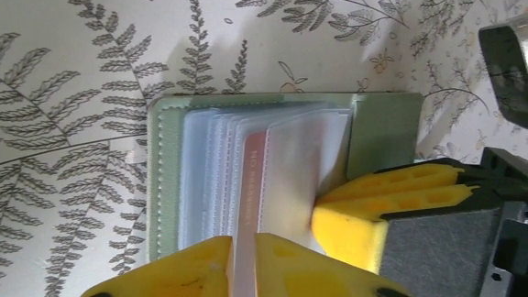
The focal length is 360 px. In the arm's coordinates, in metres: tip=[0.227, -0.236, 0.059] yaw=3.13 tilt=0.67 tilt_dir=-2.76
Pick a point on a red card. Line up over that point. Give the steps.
Red card: pixel (253, 176)
Where the gripper would land: (181, 204)
Error right in the picture ≈ 0.025 m
Error up in the picture ≈ 0.007 m
Picture right, in the arm's axes = (cos(yaw), sin(yaw)) = (cos(3.13), sin(3.13)) = (-1.000, 0.012)
Picture up, in the arm's axes = (-sin(yaw), cos(yaw)) = (-0.012, -1.000)
Move = error right × picture right + error up × picture up = 0.025 × (-1.000, 0.012) + 0.007 × (-0.012, -1.000) = (-0.025, -0.007) m
Goal = tip + move = (0.227, -0.236) + (-0.025, -0.007) = (0.202, -0.243) m
Length of the move = √((-0.025)² + (-0.007)²) = 0.026 m
Lined up to begin with (within 0.02 m)? 0.026 ≥ 0.02, so no
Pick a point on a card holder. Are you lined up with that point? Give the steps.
Card holder: pixel (386, 130)
Where the gripper would land: (181, 204)
Error right in the picture ≈ 0.121 m
Error up in the picture ≈ 0.007 m
Picture right, in the arm's axes = (cos(yaw), sin(yaw)) = (cos(3.13), sin(3.13)) = (-1.000, 0.012)
Picture up, in the arm's axes = (-sin(yaw), cos(yaw)) = (-0.012, -1.000)
Move = error right × picture right + error up × picture up = 0.121 × (-1.000, 0.012) + 0.007 × (-0.012, -1.000) = (-0.121, -0.006) m
Goal = tip + move = (0.227, -0.236) + (-0.121, -0.006) = (0.106, -0.242) m
Length of the move = √((-0.121)² + (-0.006)²) = 0.121 m
Lined up (within 0.02 m)? 0.121 ≥ 0.02, so no
